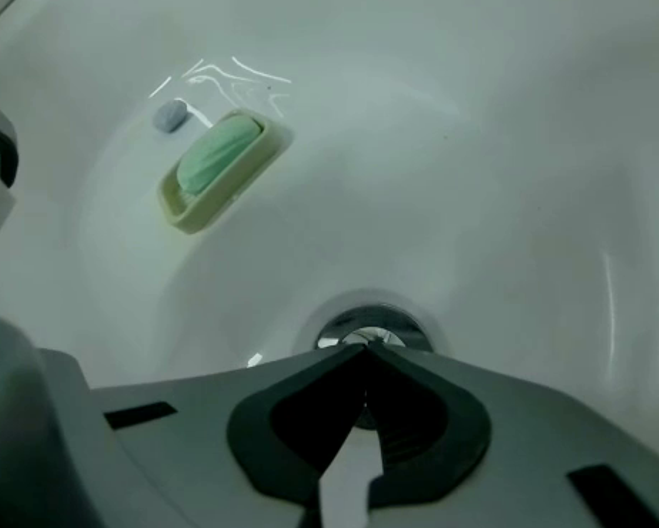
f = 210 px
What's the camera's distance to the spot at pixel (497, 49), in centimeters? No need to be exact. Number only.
13
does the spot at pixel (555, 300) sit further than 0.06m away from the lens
Yep.
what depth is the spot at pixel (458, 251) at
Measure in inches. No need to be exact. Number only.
5
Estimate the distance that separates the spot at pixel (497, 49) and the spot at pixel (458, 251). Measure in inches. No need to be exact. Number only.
10
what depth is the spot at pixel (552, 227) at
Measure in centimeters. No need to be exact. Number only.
11
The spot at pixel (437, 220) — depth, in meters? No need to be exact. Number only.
0.14
